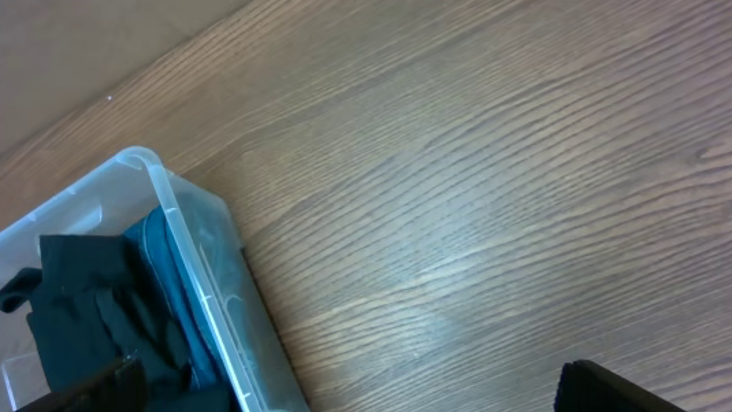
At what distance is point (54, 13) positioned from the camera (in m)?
0.453

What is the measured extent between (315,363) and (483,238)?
211 millimetres

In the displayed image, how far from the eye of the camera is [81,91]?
1.836 feet

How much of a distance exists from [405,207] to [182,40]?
0.354 metres

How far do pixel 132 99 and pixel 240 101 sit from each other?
0.517ft

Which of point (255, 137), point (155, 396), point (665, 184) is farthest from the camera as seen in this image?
point (255, 137)

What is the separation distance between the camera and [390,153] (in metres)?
0.465

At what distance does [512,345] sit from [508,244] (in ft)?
0.307

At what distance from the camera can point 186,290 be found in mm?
398

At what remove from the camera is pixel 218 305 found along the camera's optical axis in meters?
0.345

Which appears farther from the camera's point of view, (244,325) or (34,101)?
(34,101)

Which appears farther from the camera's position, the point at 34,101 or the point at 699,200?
the point at 34,101

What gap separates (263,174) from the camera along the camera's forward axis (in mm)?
498

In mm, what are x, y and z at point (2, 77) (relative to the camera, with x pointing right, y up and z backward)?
(-416, 147, -495)

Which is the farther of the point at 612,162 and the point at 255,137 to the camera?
the point at 255,137

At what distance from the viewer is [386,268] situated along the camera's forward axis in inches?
17.63

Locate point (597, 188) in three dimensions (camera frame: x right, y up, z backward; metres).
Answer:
(0.211, 0.016, -0.412)

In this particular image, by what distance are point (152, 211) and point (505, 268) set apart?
1.139ft

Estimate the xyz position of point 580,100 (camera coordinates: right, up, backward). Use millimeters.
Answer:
(203, 99, -427)

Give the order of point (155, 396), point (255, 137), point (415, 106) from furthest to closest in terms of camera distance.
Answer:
point (255, 137) > point (415, 106) > point (155, 396)

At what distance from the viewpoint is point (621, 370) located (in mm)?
384

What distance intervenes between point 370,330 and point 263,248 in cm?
14.7

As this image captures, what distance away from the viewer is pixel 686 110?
15.92 inches
